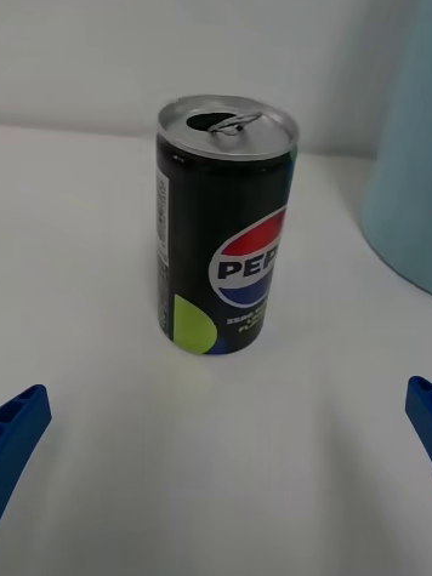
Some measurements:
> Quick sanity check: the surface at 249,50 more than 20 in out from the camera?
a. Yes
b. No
b. No
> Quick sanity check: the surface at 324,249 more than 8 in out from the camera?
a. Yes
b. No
a. Yes
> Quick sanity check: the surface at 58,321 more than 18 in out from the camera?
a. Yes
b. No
b. No
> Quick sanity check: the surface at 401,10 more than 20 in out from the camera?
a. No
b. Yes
a. No
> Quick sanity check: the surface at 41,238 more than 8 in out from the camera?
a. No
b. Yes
b. Yes
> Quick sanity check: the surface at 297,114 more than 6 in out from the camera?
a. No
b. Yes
b. Yes
